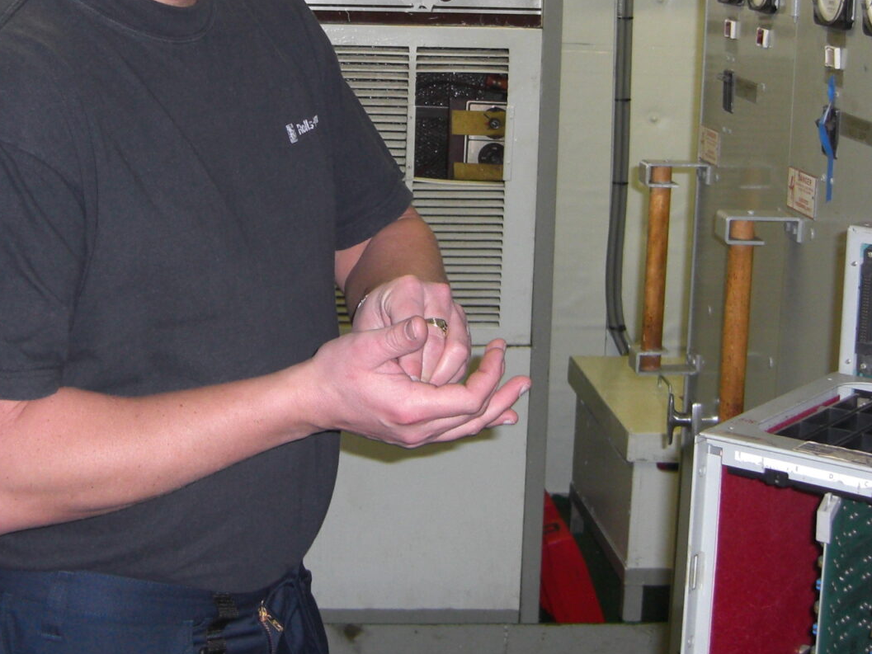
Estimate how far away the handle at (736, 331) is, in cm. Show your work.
Edges: (744, 218), (730, 418)
Physical size ≈ 26.8 cm
Size in the image = √((744 − 730)² + (418 − 218)²) = 200 px
Focal length ≈ 1850 px
Depth = focal length × physical size / size in the image = 1850 × 26.8 / 200 = 247.9 cm
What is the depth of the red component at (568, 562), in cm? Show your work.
Edges: (545, 492), (588, 623)
Physical size ≈ 30.3 cm
Size in the image = √((588 − 545)² + (623 − 492)²) = 138 px
Depth = focal length × physical size / size in the image = 1850 × 30.3 / 138 = 406.2 cm
